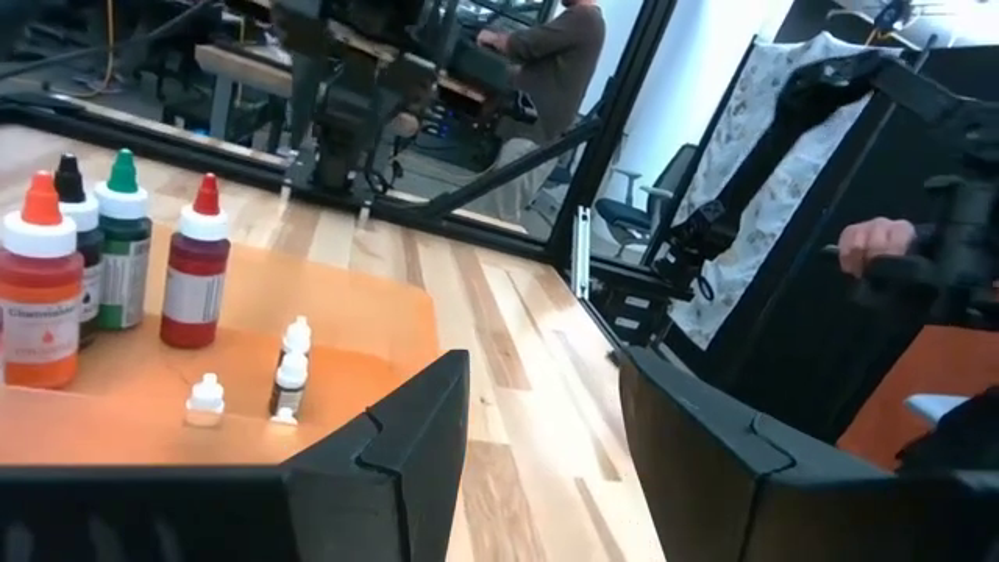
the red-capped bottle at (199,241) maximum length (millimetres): 119
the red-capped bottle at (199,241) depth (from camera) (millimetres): 316
